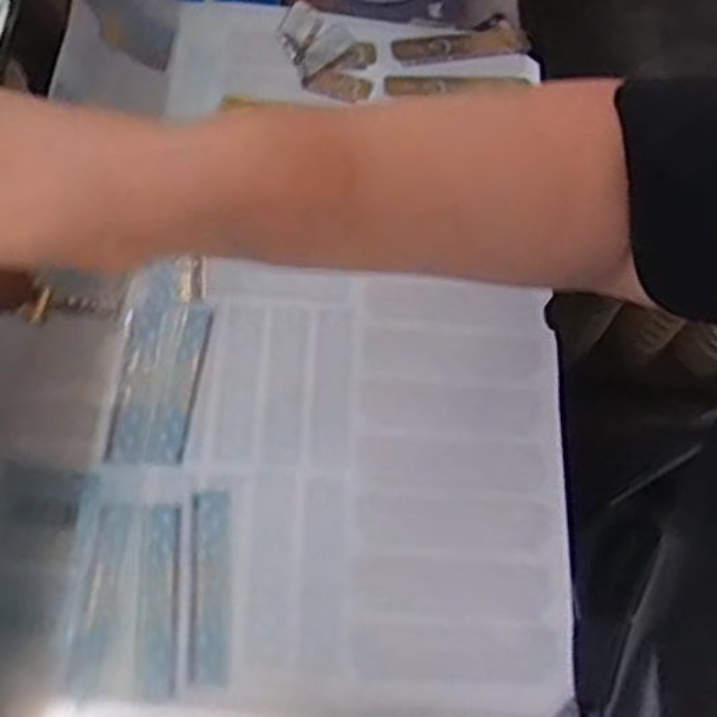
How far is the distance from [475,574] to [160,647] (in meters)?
0.148

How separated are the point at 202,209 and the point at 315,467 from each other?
19.6cm

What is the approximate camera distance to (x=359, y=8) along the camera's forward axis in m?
0.561

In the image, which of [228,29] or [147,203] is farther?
[228,29]

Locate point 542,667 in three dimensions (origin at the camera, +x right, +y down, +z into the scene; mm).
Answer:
(83, 137, 424)

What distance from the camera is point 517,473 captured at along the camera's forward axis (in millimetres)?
457

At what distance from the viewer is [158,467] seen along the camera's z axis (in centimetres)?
45.0

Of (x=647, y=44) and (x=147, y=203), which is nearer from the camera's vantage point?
(x=147, y=203)

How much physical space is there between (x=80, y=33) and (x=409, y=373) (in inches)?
10.03

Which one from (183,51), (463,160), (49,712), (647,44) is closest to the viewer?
(463,160)

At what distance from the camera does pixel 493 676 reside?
42.4cm

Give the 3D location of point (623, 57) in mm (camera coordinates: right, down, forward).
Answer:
(285, -323, 913)

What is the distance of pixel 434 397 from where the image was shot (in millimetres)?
467

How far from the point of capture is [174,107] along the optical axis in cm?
54.0

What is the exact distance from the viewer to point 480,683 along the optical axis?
42.4 cm

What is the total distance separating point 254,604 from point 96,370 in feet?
0.468

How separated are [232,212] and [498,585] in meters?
0.237

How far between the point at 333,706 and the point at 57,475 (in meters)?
0.168

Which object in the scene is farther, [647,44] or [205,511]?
[647,44]

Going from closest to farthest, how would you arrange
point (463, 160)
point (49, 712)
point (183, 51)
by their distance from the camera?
point (463, 160), point (49, 712), point (183, 51)

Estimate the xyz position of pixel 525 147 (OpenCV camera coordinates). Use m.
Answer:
(0.064, -0.081, 0.332)

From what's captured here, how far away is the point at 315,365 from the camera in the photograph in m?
0.467

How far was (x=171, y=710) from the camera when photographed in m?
0.409
